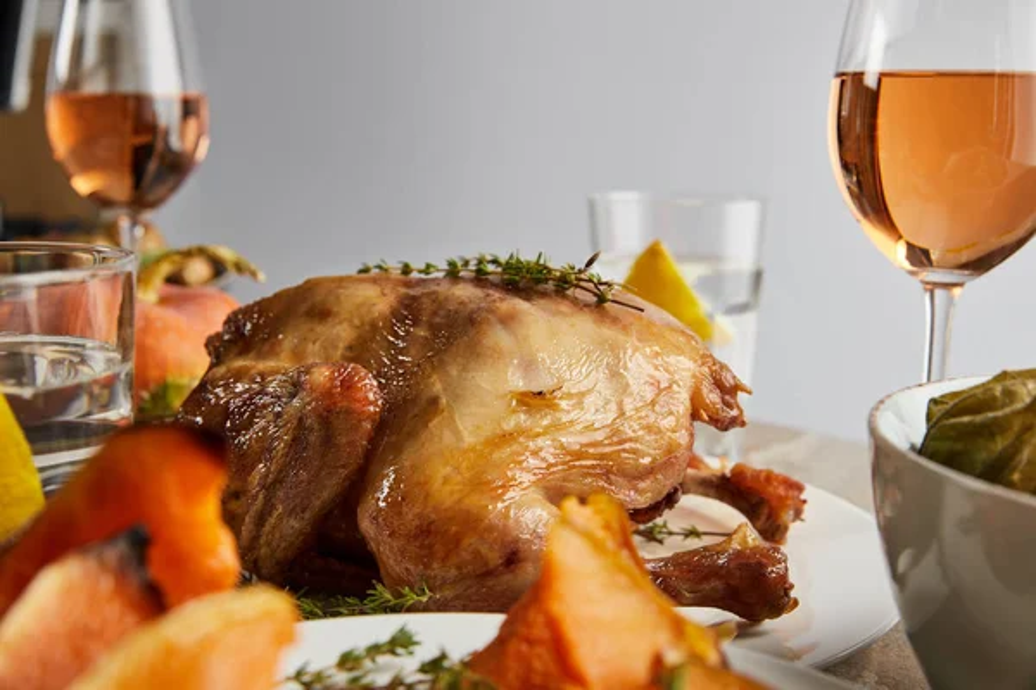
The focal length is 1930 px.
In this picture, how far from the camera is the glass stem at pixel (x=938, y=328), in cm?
77.0 cm or so.
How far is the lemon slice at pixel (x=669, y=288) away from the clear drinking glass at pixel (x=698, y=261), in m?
roughly 0.057 m
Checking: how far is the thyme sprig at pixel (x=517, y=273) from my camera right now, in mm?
Approximately 752 mm.
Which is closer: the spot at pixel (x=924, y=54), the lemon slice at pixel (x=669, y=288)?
It's the spot at pixel (x=924, y=54).
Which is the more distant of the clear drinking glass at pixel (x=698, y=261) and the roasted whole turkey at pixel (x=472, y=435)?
The clear drinking glass, it's more distant.
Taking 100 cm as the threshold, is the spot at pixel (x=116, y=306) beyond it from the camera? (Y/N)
N.
